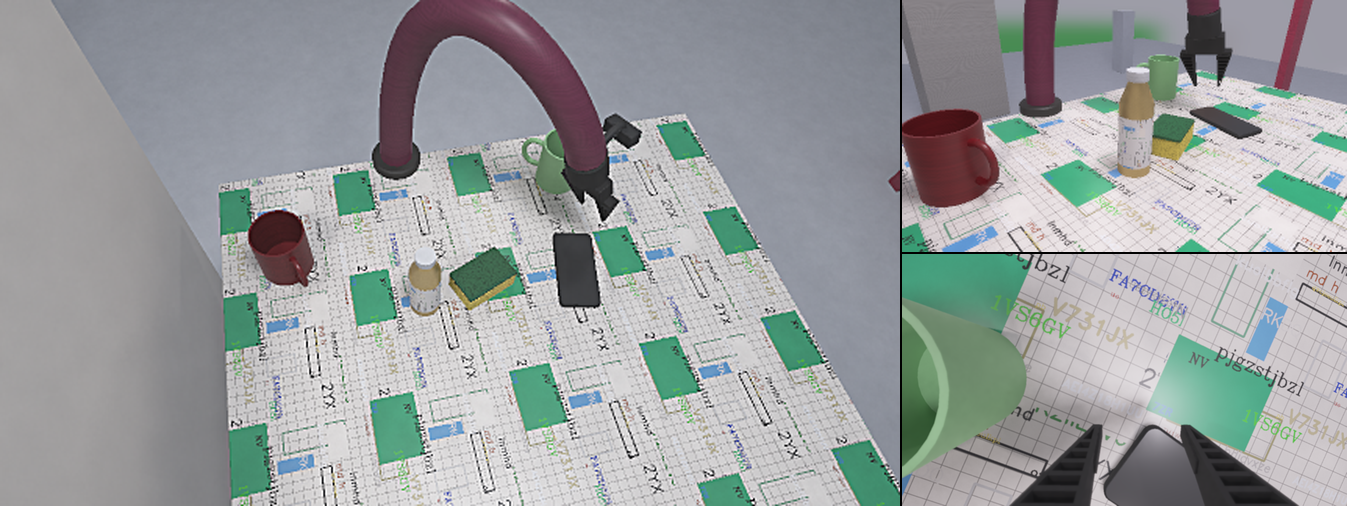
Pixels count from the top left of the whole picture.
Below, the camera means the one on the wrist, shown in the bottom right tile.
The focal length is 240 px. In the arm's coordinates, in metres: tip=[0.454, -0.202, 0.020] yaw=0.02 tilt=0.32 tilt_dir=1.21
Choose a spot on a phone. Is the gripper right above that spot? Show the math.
Phone: at (1154, 473)
Going straight down, the gripper lands at: (1128, 412)
Gap right in the picture ≈ 0.018 m
Gap up in the picture ≈ -0.046 m
Picture right, in the arm's axes = (cos(yaw), sin(yaw)) = (cos(0.02), sin(0.02)) = (1.000, 0.020)
Picture up, in the arm's axes = (-sin(yaw), cos(yaw)) = (-0.020, 1.000)
Move = gap right * picture right + gap up * picture up = 0.018 * (1.000, 0.020) + (-0.046) * (-0.020, 1.000) = (0.019, -0.046) m
Goal = tip + move = (0.454, -0.202) + (0.019, -0.046) = (0.473, -0.248) m
Length of the move = sqrt(0.019^2 + (-0.046)^2) = 0.050 m
Lined up (within 0.02 m)? 0.050 >= 0.02, so no
